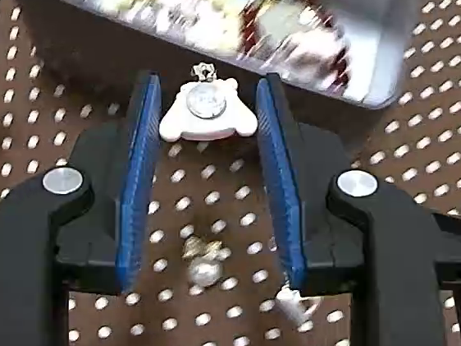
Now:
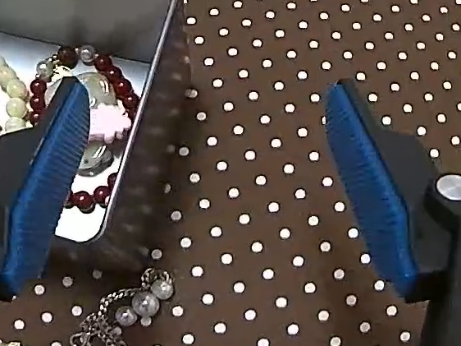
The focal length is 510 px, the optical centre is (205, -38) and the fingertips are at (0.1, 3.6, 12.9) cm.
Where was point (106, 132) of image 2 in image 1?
[323, 53]
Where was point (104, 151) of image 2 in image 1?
[316, 70]
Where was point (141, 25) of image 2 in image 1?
out of view
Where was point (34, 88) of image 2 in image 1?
[247, 11]
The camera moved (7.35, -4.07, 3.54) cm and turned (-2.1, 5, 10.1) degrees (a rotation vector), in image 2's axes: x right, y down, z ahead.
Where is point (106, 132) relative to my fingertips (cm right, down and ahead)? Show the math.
Same point in image 1: (323, 53)
Lens distortion: noticeable, but triangulation still works here
Without the rotation = (323, 53) rotated by (2.1, -5, -10.1) degrees = (289, 15)
Disparity in x = 289 - 106 = 183 px
Pixels from centre = 289 - 205 = 84 px
Depth = (focal length * move right - pixels from centre * move ahead) / disparity = (510 * 7.35 - 84 * 3.54) / 183 = (3748.5 - 297.36) / 183 = 3451.14 / 183 = 18.9 cm
Right of the camera: about -3.9 cm
Down from the camera: about 6.6 cm
From the fingertips = (right, down, depth) - fingertips = (-3.9, 6.6, 18.9) - (0.1, 3.6, 12.9) = (-4.0, 3.0, 6.0) cm
Is that point where the fingertips would close? no
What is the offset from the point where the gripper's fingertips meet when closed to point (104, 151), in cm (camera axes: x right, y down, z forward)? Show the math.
Same point in image 1: (316, 70)
Lens distortion: noticeable, but triangulation still works here
Without the rotation = (316, 70) rotated by (2.1, -5, -10.1) degrees = (285, 32)
Disparity in x = 285 - 104 = 181 px
Pixels from centre = 285 - 205 = 80 px
Depth = (focal length * move right - pixels from centre * move ahead) / disparity = (510 * 7.35 - 80 * 3.54) / 181 = (3748.5 - 283.2) / 181 = 3465.3 / 181 = 19.1 cm
Right of the camera: about -4.1 cm
Down from the camera: about 7.6 cm
From the fingertips = (right, down, depth) - fingertips = (-4.1, 7.6, 19.1) - (0.1, 3.6, 12.9) = (-4.2, 4.0, 6.2) cm
Is that point where the fingertips would close? no
